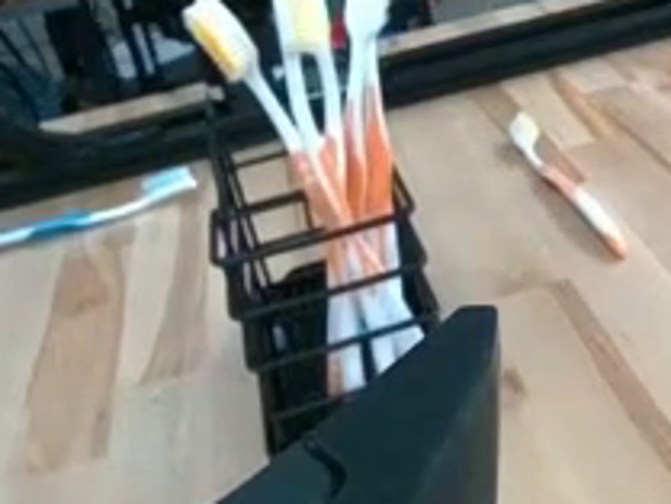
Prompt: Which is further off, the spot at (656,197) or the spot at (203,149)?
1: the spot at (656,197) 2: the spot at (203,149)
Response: 2

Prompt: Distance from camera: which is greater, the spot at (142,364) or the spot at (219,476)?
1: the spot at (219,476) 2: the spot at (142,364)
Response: 2

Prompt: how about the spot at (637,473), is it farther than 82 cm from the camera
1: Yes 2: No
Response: 2

